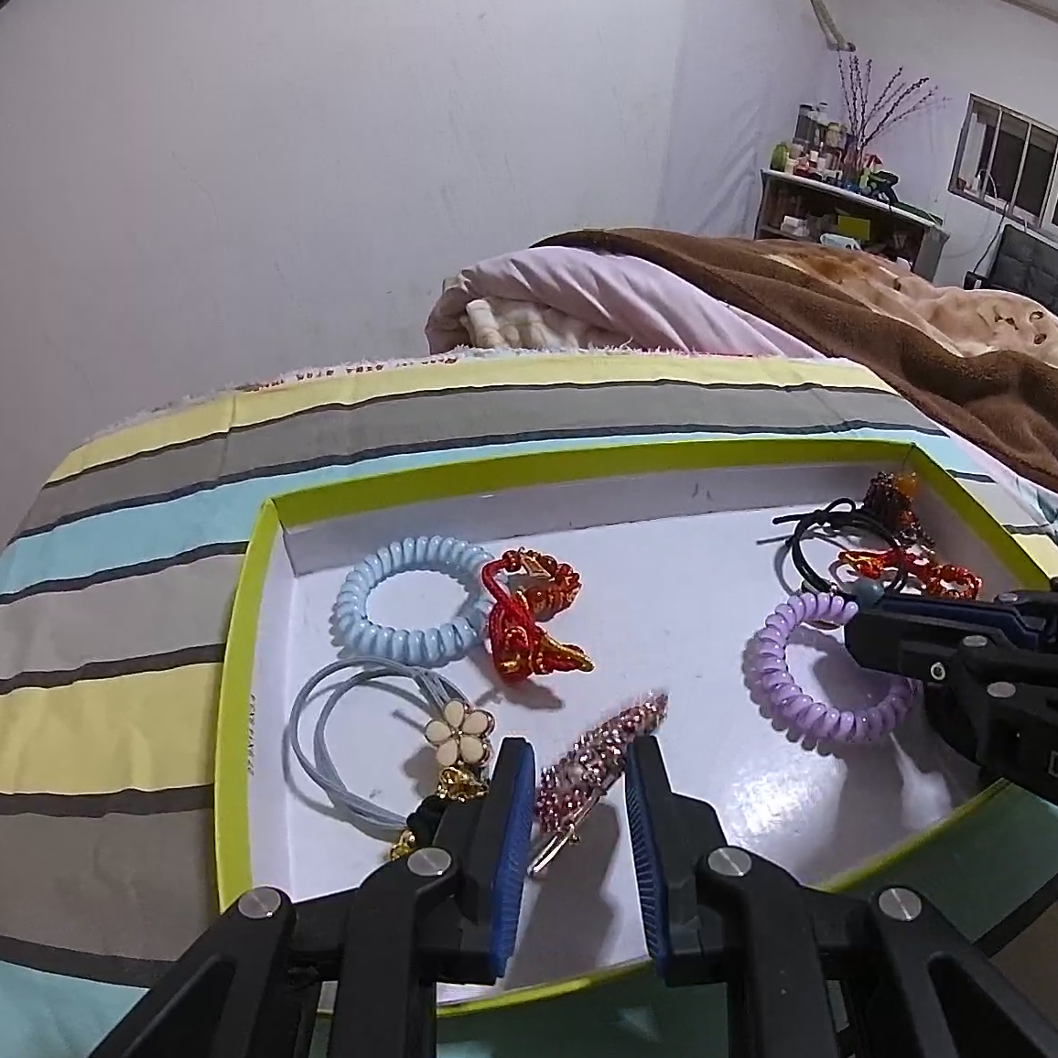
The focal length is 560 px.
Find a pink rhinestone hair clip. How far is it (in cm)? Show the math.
Location: (593, 762)
Edge pixels: (561, 757), (607, 790)
Apparent span = √((607 − 561)² + (790 − 757)²) = 57 px
Actual span ≈ 1.4 cm
Depth = focal length × actual span ÷ apparent span = 560 × 1.4 ÷ 57 = 13.8 cm
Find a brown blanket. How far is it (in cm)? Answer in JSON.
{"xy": [985, 362], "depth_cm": 48.8}
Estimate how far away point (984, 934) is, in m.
0.110
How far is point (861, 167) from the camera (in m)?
1.643
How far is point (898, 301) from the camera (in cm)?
79.9
